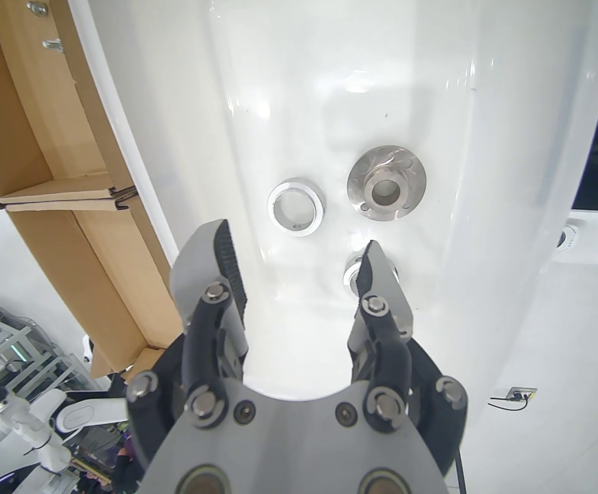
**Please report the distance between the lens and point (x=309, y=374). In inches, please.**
Approx. 13.1in.

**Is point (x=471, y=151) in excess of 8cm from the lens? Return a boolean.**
True

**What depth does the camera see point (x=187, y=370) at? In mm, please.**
Approx. 66mm.

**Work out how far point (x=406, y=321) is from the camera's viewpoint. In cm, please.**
Approx. 8.7cm.

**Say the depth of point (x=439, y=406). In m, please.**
Approx. 0.064m.

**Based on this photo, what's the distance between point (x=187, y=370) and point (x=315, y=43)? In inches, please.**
Approx. 7.7in.

